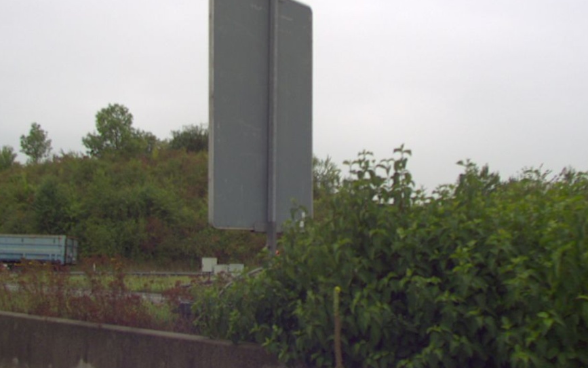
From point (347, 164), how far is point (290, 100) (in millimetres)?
1989

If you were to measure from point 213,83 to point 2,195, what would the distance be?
7471 cm

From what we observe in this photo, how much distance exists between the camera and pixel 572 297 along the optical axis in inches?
120

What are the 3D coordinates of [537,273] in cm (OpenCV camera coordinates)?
(116, 42, 336)

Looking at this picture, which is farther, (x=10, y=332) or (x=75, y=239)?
(x=75, y=239)

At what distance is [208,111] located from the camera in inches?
204

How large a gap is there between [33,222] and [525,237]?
2646 inches

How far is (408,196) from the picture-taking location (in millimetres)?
3918

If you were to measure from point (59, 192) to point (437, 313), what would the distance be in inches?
2787

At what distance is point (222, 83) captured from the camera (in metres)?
5.32

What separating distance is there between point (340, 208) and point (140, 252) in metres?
61.4

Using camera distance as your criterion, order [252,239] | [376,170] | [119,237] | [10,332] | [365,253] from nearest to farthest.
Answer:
[365,253], [376,170], [10,332], [119,237], [252,239]

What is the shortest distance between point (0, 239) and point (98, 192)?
14.4m

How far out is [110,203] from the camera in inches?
2584

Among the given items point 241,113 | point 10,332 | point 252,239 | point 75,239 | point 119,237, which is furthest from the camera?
point 252,239

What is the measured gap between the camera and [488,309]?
127 inches

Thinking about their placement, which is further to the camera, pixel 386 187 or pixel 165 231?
pixel 165 231

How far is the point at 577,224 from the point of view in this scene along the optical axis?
377 cm

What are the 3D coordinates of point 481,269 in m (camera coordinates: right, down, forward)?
(0.90, 0.40, 3.37)

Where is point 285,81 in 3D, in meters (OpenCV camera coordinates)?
(-0.08, -0.85, 5.91)

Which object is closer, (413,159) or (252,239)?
(413,159)

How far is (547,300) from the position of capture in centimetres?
310

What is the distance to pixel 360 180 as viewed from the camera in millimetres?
4230
